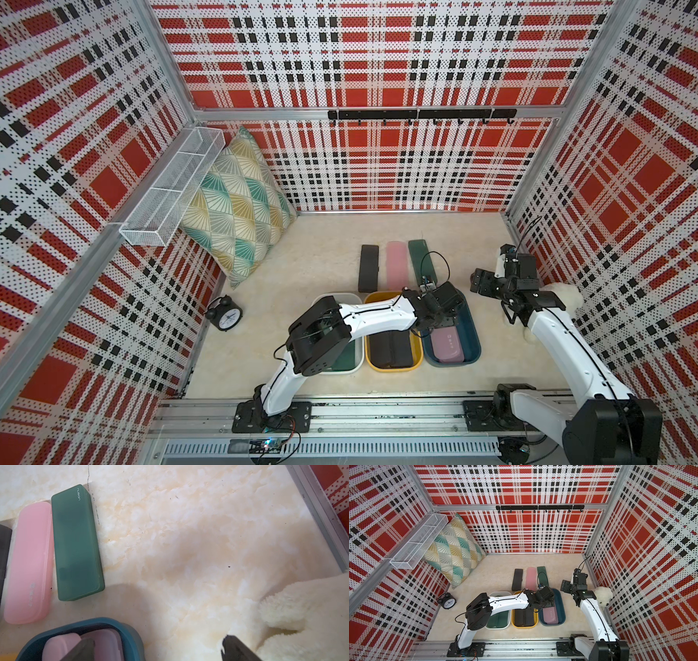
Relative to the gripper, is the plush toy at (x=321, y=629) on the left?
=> No.
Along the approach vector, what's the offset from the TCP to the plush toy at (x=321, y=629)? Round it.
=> 4 cm.
